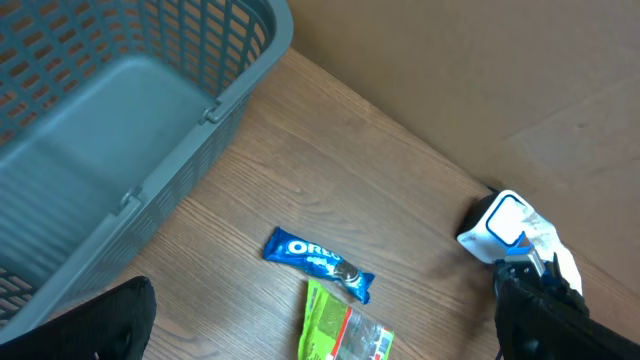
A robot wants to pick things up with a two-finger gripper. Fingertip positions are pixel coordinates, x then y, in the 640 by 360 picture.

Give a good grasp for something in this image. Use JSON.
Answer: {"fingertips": [[312, 282], [328, 247]]}

